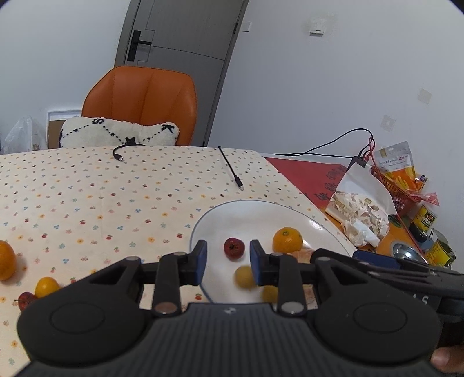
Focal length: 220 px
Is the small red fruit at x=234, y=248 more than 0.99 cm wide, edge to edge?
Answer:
Yes.
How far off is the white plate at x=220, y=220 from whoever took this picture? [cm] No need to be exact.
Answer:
About 26 cm.
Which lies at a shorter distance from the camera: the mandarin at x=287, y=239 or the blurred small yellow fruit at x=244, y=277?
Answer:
the blurred small yellow fruit
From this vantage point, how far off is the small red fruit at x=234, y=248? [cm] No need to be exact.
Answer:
About 24 cm from the camera.
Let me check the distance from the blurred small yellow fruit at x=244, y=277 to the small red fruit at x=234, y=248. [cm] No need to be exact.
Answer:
They're about 4 cm apart.
